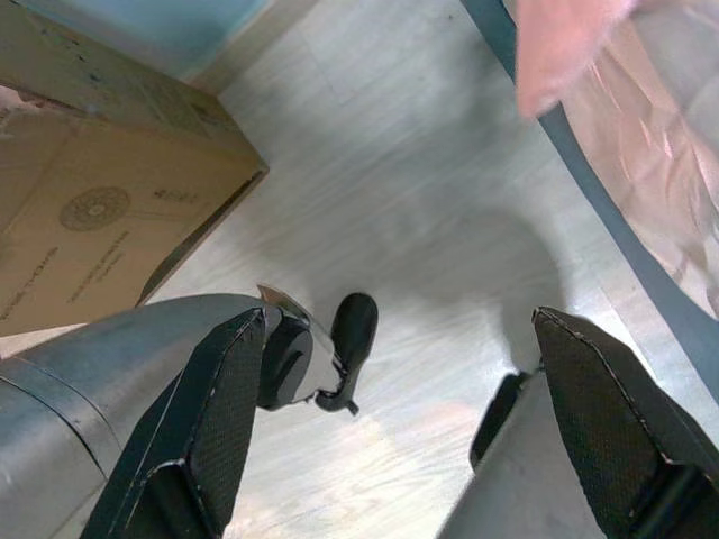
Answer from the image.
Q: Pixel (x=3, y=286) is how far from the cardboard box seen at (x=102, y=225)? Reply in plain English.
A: I'd say 0.139 m.
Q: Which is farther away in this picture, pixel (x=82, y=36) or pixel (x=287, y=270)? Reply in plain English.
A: Pixel (x=287, y=270), it's more distant.
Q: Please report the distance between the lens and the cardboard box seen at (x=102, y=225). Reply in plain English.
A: About 0.609 m.
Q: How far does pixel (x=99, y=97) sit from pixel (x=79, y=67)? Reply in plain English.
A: 0.047 m
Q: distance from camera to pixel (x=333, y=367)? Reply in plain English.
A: 0.593 m from the camera.
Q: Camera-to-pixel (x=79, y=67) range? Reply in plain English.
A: 0.516 m from the camera.
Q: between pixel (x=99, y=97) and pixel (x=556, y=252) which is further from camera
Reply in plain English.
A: I'd go with pixel (x=556, y=252).
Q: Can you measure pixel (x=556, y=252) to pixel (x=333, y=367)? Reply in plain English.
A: 0.345 m
